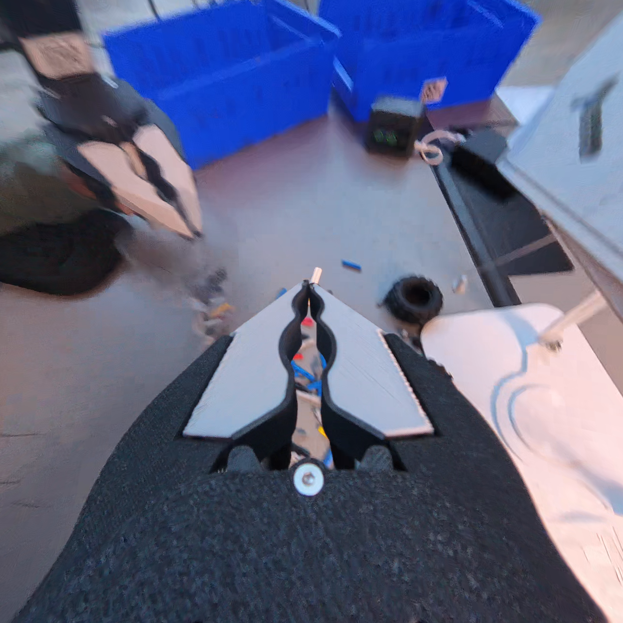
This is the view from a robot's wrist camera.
Operator: Which of the spot at [466, 163] and the spot at [622, 502] is the camera farther from?
Robot: the spot at [466, 163]
Operator: What distance separates the spot at [612, 74] from the camera?
Robot: 0.128 metres
Operator: Along the camera's depth axis, how much farther is the spot at [427, 326] than the spot at [257, 437]?
Robot: 0.216 metres
Operator: What's the length of the vector from the spot at [466, 163] to the spot at [622, 502]?
Robot: 0.411 metres
